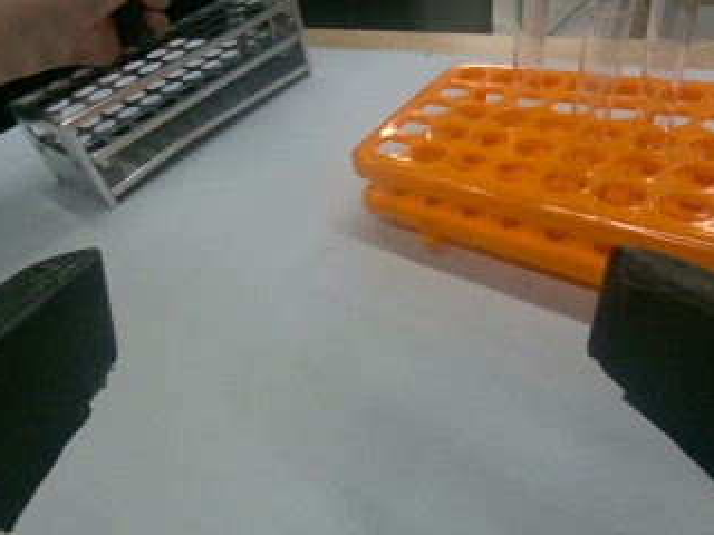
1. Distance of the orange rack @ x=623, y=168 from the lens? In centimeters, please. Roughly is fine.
Approximately 22 cm.
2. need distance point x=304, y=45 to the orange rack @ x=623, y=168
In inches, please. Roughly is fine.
Approximately 13 in.
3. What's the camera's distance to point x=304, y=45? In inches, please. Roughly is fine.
Approximately 18 in.
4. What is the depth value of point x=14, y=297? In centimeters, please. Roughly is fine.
Approximately 6 cm.
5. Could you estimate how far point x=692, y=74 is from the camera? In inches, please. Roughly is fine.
Approximately 14 in.
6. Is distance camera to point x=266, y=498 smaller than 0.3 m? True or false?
True.
